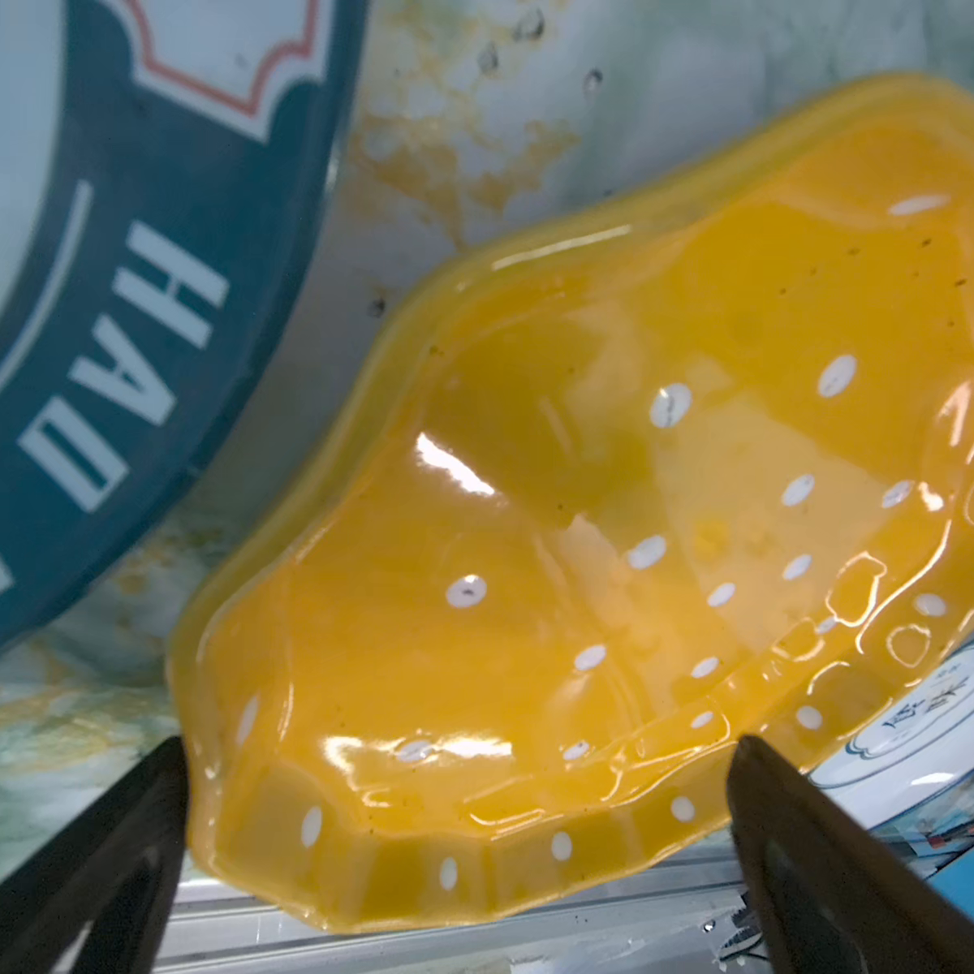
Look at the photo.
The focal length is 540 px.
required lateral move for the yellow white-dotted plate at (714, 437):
Right
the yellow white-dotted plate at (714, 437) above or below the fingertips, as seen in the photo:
Above
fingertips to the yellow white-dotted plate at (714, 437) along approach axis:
30 millimeters
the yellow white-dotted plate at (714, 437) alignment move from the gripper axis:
Right by 49 millimeters / up by 45 millimeters
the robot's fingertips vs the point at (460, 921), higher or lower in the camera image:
Higher
